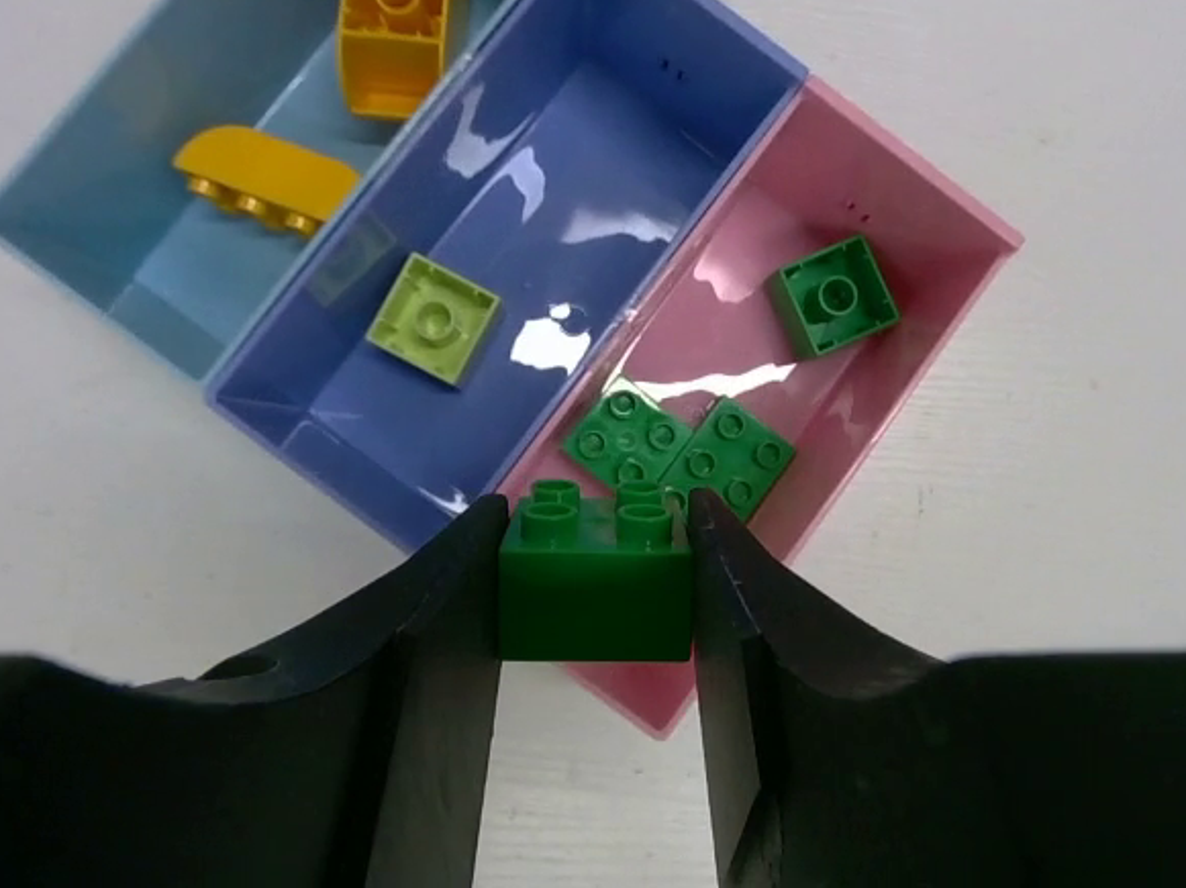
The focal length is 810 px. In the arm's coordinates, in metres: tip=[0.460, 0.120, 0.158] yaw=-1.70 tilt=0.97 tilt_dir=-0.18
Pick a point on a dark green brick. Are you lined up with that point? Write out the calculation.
Dark green brick: at (595, 558)
Going straight down, the gripper lands at: (600, 508)
Gap right in the image ≈ -0.002 m
Gap up in the image ≈ -0.006 m
Image right, in the arm's axes = (cos(yaw), sin(yaw)) = (cos(-1.70), sin(-1.70)) = (-0.129, -0.992)
Image up, in the arm's axes = (-sin(yaw), cos(yaw)) = (0.992, -0.129)
Move = gap right * image right + gap up * image up = -0.002 * (-0.129, -0.992) + (-0.006) * (0.992, -0.129) = (-0.006, 0.003) m
New position = tip + move = (0.460, 0.120) + (-0.006, 0.003) = (0.454, 0.123) m
Distance to move = sqrt((-0.006)^2 + 0.003^2) = 0.007 m
Lined up (within 0.02 m)? 0.007 < 0.02, so yes
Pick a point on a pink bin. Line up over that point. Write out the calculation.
Pink bin: at (901, 388)
Going straight down, the gripper lands at: (600, 508)
Gap right in the image ≈ 0.083 m
Gap up in the image ≈ 0.029 m
Image right, in the arm's axes = (cos(yaw), sin(yaw)) = (cos(-1.70), sin(-1.70)) = (-0.129, -0.992)
Image up, in the arm's axes = (-sin(yaw), cos(yaw)) = (0.992, -0.129)
Move = gap right * image right + gap up * image up = 0.083 * (-0.129, -0.992) + 0.029 * (0.992, -0.129) = (0.018, -0.086) m
New position = tip + move = (0.460, 0.120) + (0.018, -0.086) = (0.478, 0.034) m
Distance to move = sqrt(0.018^2 + (-0.086)^2) = 0.088 m
Lined up to begin with (within 0.02 m)? 0.088 >= 0.02, so no
